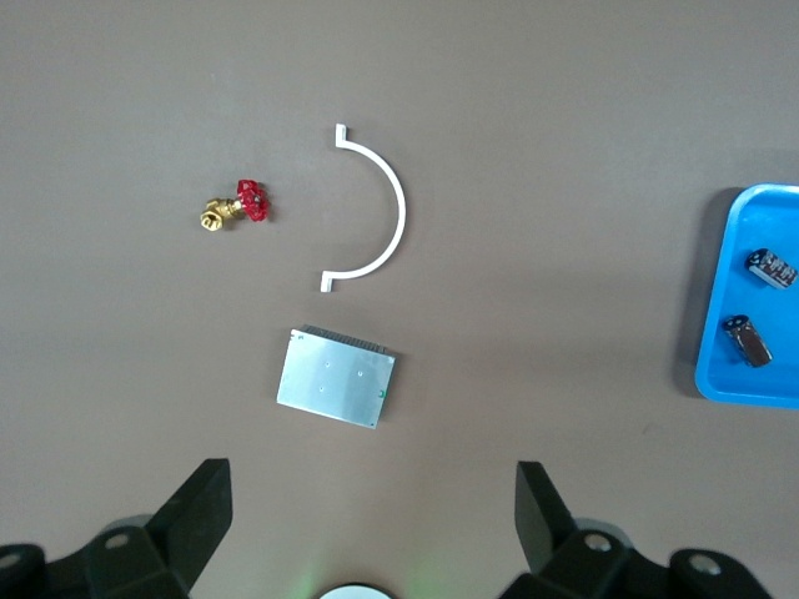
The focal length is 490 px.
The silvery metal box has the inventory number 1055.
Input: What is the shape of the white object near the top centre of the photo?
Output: It is a semicircular arc with a short straight tab at each end.
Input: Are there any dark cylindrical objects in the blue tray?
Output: Yes, there are two.
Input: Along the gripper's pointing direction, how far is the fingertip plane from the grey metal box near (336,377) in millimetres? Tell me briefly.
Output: Approximately 427 millimeters.
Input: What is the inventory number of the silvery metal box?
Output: The inventory number of the silvery metal box is 1055.
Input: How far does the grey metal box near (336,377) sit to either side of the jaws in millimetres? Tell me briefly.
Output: 73 millimeters to the left, approximately.
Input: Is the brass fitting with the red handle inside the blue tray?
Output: No, the brass fitting is lying outside the blue tray.
